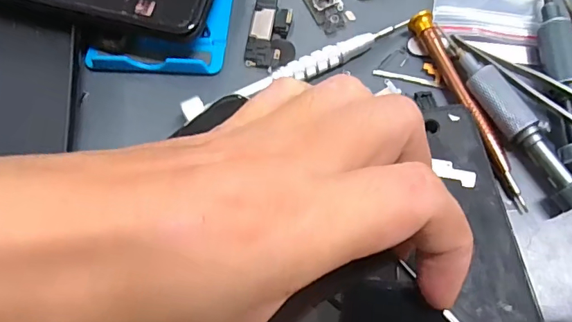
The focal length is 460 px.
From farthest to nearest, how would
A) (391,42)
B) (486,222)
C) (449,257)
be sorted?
(391,42), (486,222), (449,257)

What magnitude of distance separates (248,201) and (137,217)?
2.8 cm

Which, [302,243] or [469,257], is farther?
[469,257]

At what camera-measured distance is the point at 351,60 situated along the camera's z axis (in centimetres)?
23.2

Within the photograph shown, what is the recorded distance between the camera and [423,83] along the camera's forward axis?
226mm

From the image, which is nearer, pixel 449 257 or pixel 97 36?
pixel 449 257

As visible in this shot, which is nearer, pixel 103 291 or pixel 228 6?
pixel 103 291

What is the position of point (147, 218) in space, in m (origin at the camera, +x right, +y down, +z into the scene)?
(-0.035, 0.014, 0.119)

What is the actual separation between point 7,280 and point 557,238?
201 mm

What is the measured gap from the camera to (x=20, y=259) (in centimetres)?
11.3

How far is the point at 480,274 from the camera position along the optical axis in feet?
0.58

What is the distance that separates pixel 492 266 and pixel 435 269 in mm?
45

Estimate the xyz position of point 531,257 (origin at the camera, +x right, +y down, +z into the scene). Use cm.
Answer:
(10.6, 4.1, 19.3)

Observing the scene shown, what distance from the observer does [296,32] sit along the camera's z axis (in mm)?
242

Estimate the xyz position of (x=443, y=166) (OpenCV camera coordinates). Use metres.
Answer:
(0.067, 0.002, 0.194)

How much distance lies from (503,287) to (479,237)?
0.02 m

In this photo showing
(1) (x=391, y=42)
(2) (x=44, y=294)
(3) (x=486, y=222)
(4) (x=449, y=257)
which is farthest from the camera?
(1) (x=391, y=42)

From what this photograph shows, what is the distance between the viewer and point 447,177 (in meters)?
0.19

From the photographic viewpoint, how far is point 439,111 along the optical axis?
0.20m

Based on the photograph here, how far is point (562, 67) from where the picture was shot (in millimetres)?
209

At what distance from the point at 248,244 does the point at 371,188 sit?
0.04 metres

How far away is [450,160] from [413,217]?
0.08m

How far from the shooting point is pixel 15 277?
4.42 inches
